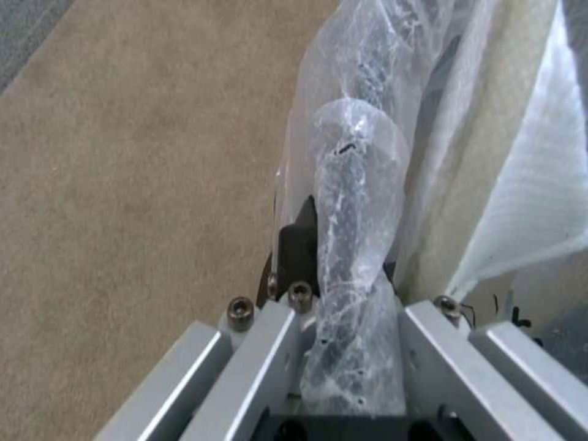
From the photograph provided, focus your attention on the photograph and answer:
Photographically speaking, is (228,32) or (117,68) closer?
(117,68)

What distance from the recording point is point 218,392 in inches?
2.61

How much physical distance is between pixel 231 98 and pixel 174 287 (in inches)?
11.42

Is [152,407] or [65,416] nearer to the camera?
[152,407]

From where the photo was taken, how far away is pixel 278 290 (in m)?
0.10

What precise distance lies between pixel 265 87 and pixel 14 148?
426 millimetres

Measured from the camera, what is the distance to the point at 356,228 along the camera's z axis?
9.8cm

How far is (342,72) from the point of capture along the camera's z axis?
10.7cm

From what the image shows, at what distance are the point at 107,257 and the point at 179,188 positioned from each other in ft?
0.41

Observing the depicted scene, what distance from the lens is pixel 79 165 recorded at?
46.8 cm

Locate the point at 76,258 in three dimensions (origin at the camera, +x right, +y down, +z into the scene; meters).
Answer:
(-0.307, 0.039, 0.409)

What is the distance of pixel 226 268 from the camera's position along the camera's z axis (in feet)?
1.41

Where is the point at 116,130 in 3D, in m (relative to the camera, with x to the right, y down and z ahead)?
(-0.306, -0.116, 0.501)

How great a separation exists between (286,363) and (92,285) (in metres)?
0.42

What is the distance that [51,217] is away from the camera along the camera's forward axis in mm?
429

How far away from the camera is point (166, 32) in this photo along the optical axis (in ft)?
2.00

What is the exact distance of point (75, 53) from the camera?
1.844 feet

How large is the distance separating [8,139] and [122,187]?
0.682 feet

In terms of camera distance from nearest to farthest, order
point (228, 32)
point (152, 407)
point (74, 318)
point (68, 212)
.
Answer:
1. point (152, 407)
2. point (74, 318)
3. point (68, 212)
4. point (228, 32)

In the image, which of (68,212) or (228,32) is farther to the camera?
(228,32)

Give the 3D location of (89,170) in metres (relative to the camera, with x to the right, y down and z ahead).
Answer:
(-0.329, -0.060, 0.466)

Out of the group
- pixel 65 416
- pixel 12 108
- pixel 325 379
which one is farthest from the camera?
pixel 12 108

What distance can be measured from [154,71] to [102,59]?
0.10m
